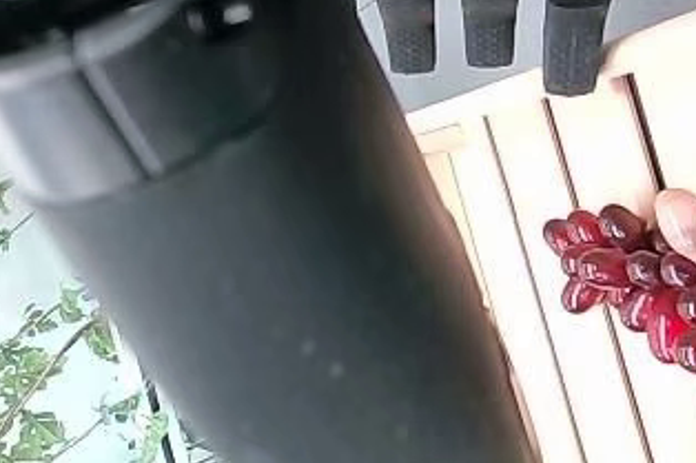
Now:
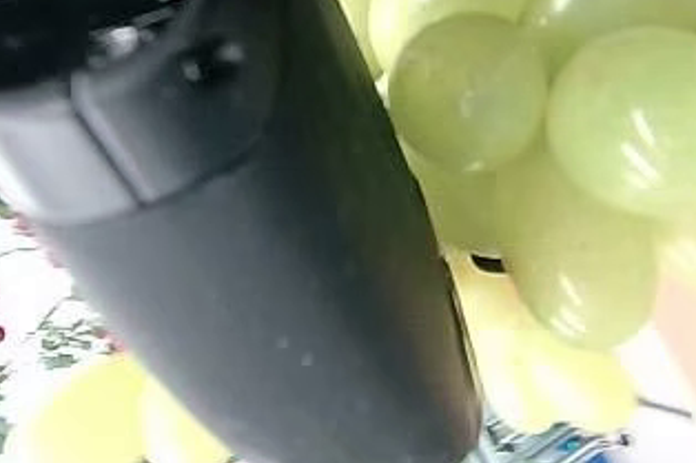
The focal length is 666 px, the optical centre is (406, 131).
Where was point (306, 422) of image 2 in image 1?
moved
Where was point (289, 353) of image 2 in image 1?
moved
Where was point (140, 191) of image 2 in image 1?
moved
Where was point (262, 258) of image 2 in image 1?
moved
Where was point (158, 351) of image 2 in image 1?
moved
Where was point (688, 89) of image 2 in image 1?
out of view
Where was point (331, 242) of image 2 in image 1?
on the gripper
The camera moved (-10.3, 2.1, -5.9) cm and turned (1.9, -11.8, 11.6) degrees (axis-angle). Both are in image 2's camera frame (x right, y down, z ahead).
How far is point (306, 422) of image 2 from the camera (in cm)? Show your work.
Same point in image 1: it moved, so can't triangulate
Depth: about 8.3 cm
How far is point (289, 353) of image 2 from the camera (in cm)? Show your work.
Same point in image 1: it moved, so can't triangulate
Depth: about 7.6 cm
